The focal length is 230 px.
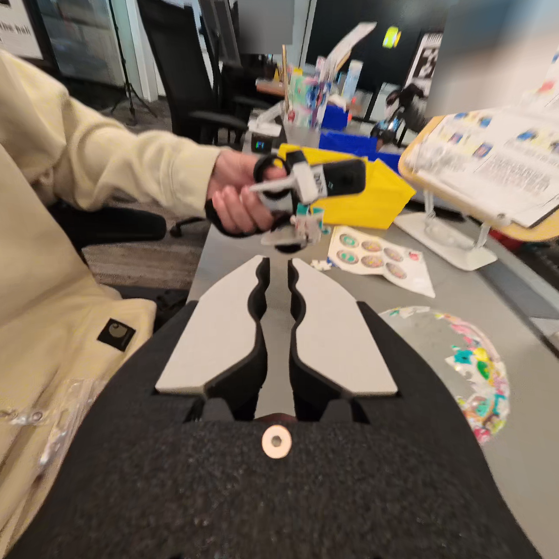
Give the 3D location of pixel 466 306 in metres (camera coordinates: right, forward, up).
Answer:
(0.341, 0.428, -0.049)

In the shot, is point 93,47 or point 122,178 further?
point 93,47

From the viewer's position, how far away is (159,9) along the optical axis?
0.901 meters

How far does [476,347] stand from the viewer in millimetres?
184

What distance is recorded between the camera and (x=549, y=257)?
7.288ft

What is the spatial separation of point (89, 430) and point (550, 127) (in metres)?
0.680

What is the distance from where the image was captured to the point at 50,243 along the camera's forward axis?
262 millimetres

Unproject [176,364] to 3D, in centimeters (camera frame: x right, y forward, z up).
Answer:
(-3.0, 6.9, -2.5)

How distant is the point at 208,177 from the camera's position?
0.932 feet

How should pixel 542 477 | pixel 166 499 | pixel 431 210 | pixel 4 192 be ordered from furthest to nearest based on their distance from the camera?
1. pixel 431 210
2. pixel 542 477
3. pixel 4 192
4. pixel 166 499

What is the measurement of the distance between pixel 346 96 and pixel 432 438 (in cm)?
215.7

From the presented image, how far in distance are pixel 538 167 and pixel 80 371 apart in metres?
0.732

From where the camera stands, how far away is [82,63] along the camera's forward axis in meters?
3.121

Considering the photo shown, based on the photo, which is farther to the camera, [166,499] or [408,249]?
[408,249]

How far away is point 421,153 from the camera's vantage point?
519 millimetres

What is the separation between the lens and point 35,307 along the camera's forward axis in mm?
251

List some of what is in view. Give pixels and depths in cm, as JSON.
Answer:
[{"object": "table", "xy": [378, 296], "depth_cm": 40.4}, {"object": "ball", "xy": [472, 372], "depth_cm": 17.1}]

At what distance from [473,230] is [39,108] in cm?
93.6
